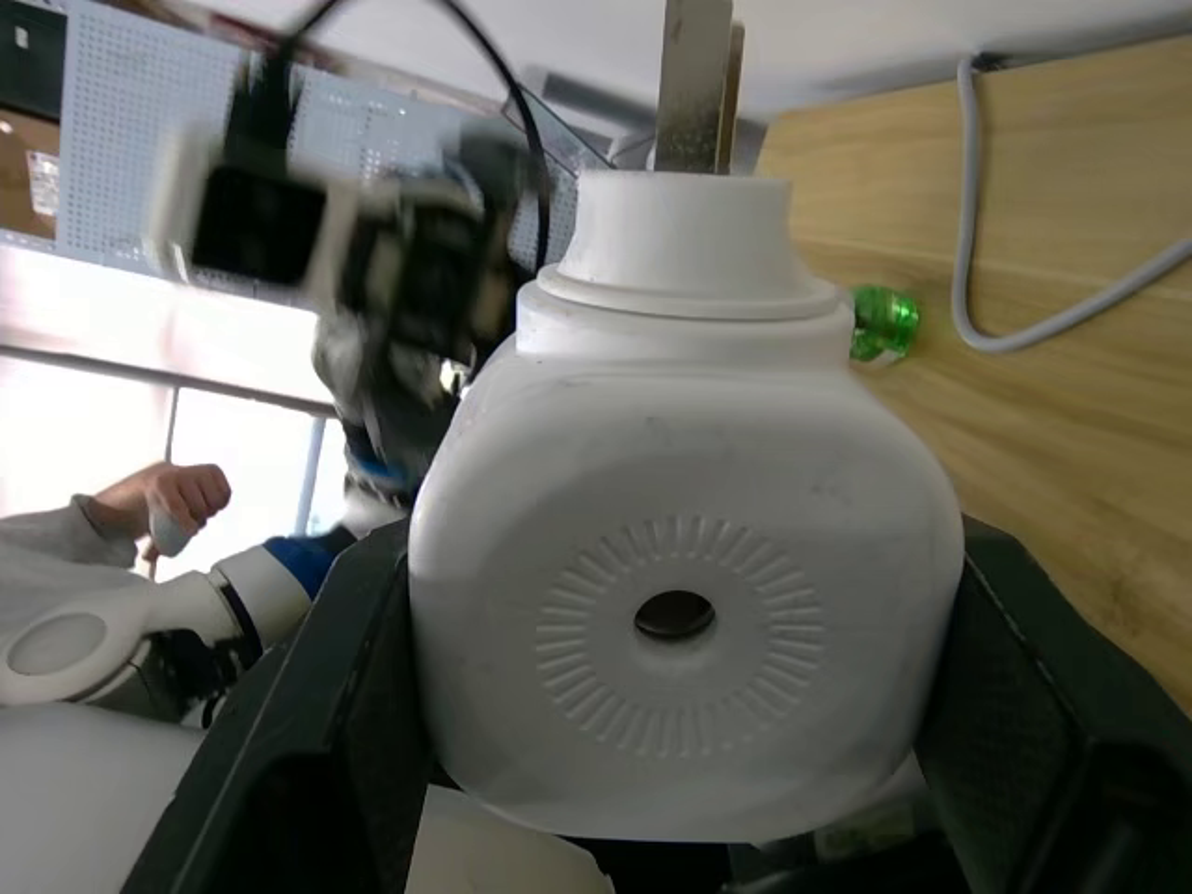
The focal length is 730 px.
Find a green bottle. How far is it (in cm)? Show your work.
Position in the image: (883, 311)
Opposite edges: (885, 287), (885, 362)
Size in pixels = 362 - 287 = 75 px
Physical size ≈ 4.1 cm
Distance = focal length · physical size / size in pixels = 730 · 4.1 / 75 = 39.9 cm
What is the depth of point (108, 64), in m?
1.063
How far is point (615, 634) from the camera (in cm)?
7.4
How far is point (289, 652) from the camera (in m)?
0.066
